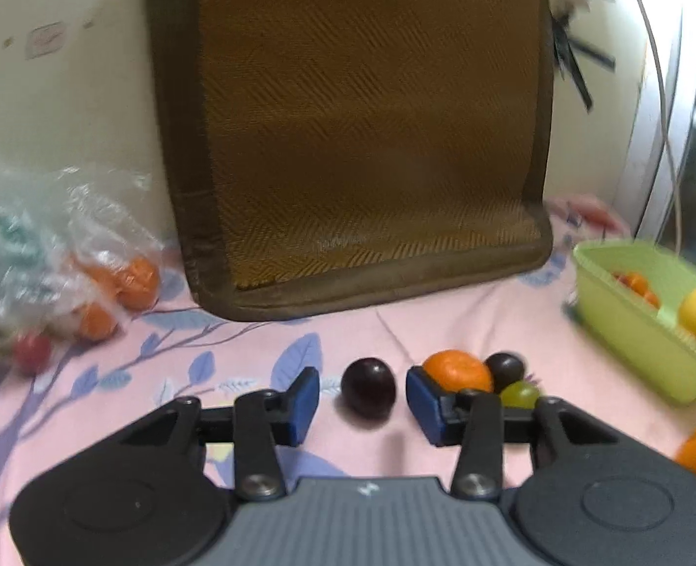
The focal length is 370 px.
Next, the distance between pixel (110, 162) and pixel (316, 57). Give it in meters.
0.176 meters
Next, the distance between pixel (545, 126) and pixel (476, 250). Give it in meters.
0.177 meters
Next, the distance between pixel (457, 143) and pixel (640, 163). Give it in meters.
0.408 meters
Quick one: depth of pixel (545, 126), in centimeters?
Roughly 33.9 centimeters.
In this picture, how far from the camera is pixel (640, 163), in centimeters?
About 43.8 centimeters from the camera.
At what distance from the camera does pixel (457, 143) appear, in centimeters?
Approximately 31.1 centimeters.
